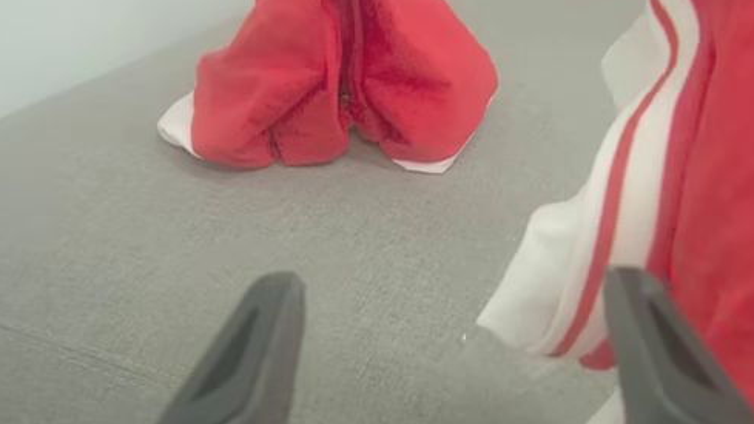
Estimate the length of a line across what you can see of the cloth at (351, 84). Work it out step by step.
Real size ≈ 14.2 cm
Endpoints: (252, 10), (453, 161)
Apparent size = √((453 − 252)² + (161 − 10)²) = 251 px
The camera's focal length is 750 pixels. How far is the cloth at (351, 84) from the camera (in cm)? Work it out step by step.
Distance from the camera = focal length × real size ÷ apparent size = 750 × 14.2 ÷ 251 = 42.4 cm
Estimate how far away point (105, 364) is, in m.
0.343
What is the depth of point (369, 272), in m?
0.379
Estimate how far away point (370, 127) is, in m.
0.459
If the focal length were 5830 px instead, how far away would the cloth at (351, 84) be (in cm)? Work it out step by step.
Distance from the camera = focal length × real size ÷ apparent size = 5830 × 14.2 ÷ 251 = 329.8 cm
